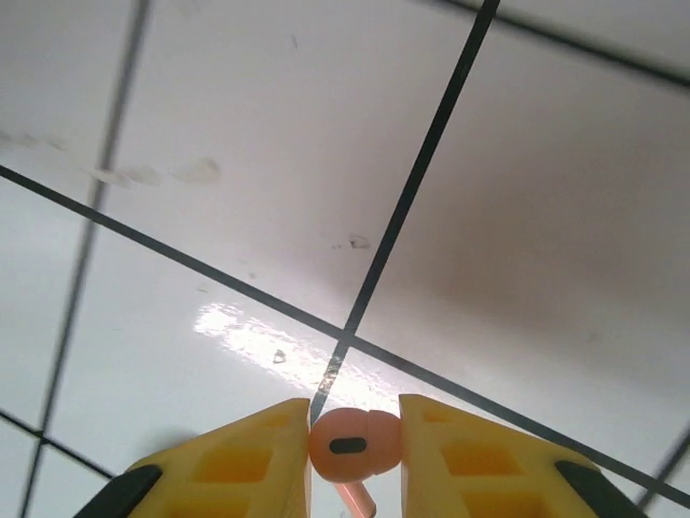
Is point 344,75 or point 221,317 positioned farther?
point 221,317

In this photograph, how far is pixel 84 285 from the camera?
6.16 inches

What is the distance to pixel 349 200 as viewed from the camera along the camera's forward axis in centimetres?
12.8

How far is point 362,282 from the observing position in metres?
0.132

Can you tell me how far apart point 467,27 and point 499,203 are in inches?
1.88

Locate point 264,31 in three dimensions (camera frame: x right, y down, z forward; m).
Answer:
(-0.024, -0.068, 0.125)

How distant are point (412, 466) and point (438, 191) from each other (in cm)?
7.8

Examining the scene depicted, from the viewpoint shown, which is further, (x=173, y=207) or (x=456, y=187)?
(x=173, y=207)

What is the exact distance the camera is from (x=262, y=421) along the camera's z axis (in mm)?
78

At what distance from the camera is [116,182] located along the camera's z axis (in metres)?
0.146

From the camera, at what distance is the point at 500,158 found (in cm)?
11.6

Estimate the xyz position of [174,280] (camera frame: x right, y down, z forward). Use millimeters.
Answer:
(-59, 6, 147)

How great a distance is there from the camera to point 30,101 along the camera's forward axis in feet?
0.485

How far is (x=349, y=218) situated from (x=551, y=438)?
9.0 cm

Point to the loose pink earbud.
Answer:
(347, 442)

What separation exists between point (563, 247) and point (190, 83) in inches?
4.80

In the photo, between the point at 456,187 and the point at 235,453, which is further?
the point at 456,187

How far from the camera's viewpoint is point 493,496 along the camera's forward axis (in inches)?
2.23
